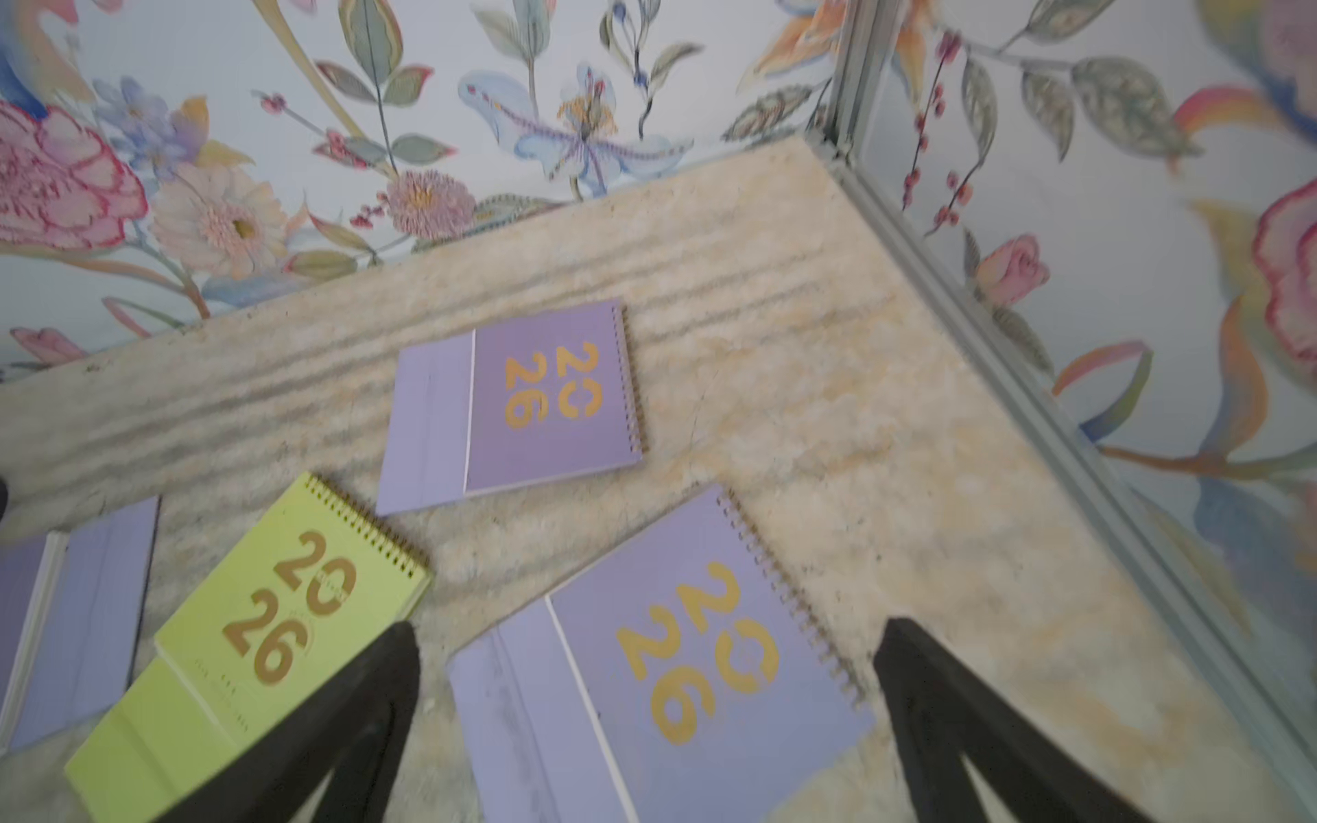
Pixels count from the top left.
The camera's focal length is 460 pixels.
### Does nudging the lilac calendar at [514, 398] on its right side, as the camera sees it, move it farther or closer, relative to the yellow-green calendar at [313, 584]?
Closer

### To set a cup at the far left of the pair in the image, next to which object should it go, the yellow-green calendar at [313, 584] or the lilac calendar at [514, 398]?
The yellow-green calendar

